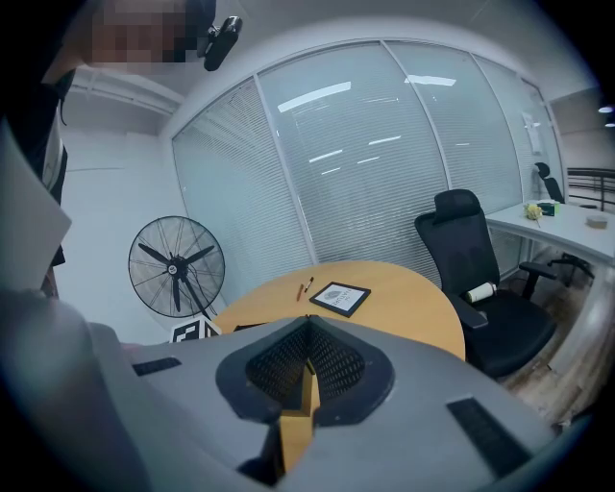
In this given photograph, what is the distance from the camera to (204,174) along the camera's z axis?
1.020 metres

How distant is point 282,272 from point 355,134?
1111 millimetres

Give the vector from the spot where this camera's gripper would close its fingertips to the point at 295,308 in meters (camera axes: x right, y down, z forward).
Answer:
(-0.047, 0.210, 0.459)

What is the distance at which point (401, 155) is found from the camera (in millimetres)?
760

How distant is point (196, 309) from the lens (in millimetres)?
971

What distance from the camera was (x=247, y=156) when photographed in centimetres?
93.2

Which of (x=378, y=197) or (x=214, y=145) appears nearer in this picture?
(x=378, y=197)

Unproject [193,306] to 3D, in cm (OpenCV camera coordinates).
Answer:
(-94.9, 50.7, 96.4)

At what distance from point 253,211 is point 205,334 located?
982mm

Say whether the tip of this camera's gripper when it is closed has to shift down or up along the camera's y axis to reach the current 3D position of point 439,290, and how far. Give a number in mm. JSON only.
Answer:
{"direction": "down", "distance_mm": 102}

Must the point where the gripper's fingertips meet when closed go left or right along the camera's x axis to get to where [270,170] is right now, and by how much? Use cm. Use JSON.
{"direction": "left", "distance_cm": 26.0}

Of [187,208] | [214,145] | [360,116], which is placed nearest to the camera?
[360,116]

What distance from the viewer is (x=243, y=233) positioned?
1086 mm

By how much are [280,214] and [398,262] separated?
0.911m

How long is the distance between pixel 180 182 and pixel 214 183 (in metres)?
0.492

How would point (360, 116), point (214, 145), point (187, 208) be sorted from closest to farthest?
point (360, 116)
point (214, 145)
point (187, 208)

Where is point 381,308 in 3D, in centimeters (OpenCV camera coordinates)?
(23.7, 20.8, 41.9)

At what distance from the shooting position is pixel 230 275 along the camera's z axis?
1215 mm

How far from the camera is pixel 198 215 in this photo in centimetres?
112.4

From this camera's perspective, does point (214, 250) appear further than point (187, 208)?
No

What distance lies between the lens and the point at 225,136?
0.913 meters

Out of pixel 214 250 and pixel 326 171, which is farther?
pixel 214 250

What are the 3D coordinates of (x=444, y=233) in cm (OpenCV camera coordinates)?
(77.8, -6.7, 65.4)

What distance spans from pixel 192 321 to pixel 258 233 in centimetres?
92.7

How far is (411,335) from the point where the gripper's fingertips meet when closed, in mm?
365

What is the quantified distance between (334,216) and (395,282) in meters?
0.571

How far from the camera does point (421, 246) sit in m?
0.880
